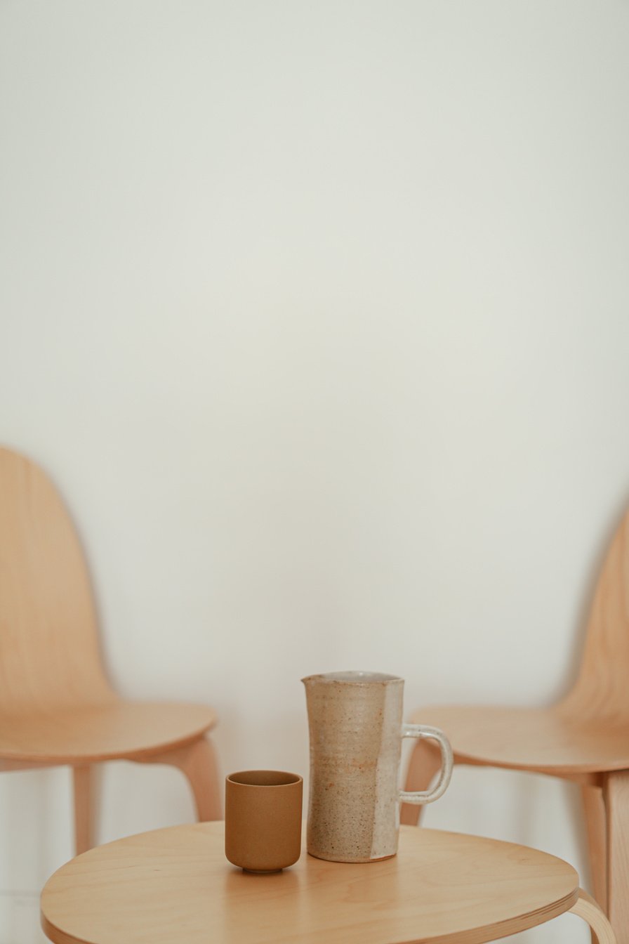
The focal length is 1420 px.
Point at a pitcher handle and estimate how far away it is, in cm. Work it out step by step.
Pixel: (444, 765)
Edges: (428, 803), (431, 728)
Size in pixels = sqrt((431 - 428)**2 + (803 - 728)**2) = 75 px
Physical size ~ 8.2 cm
Depth = focal length * physical size / size in pixels = 1420 * 8.2 / 75 = 155.3 cm
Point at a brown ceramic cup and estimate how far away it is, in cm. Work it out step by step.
Pixel: (263, 820)
Edges: (262, 872), (264, 770)
Size in pixels = sqrt((264 - 262)**2 + (872 - 770)**2) = 102 px
Physical size ~ 10.2 cm
Depth = focal length * physical size / size in pixels = 1420 * 10.2 / 102 = 142.0 cm
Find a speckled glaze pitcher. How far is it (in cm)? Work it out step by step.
Pixel: (360, 765)
Edges: (359, 861), (362, 672)
Size in pixels = sqrt((362 - 359)**2 + (861 - 672)**2) = 189 px
Physical size ~ 19.7 cm
Depth = focal length * physical size / size in pixels = 1420 * 19.7 / 189 = 148.0 cm
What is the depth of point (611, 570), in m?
2.332
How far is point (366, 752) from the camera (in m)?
1.484
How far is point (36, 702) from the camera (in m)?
2.313
